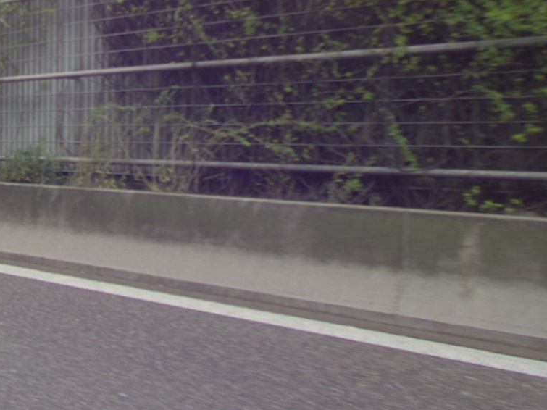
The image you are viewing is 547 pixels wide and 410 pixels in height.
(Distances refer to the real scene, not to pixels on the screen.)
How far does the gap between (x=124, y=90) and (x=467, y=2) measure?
3575 millimetres

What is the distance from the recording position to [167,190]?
23.7 ft

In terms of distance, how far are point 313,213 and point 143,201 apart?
1.78 metres

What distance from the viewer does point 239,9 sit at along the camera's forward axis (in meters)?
6.76

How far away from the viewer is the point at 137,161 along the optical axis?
7.75m

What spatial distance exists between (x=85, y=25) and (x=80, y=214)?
2.50 metres

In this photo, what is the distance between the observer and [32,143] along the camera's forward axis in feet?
29.3

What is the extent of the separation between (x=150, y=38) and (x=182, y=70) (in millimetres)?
543

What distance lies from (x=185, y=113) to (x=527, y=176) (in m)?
3.10

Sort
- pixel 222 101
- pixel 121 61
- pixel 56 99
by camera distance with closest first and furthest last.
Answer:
pixel 222 101 → pixel 121 61 → pixel 56 99

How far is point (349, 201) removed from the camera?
22.1 feet

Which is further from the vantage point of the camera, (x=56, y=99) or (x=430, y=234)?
(x=56, y=99)

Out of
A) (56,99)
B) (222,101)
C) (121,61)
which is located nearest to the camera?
(222,101)

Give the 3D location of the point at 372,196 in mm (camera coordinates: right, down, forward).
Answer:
(824, -85, 6624)

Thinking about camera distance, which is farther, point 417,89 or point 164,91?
point 164,91

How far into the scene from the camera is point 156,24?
759 cm

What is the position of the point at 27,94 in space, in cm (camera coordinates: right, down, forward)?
(-320, -138, 905)

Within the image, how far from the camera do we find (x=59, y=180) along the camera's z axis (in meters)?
8.48

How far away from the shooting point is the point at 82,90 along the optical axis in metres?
8.58

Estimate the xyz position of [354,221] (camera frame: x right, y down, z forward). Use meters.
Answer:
(0.61, 0.11, 6.00)

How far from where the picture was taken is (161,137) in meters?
7.91

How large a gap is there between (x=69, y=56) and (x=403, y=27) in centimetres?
411

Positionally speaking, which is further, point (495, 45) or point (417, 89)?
point (417, 89)
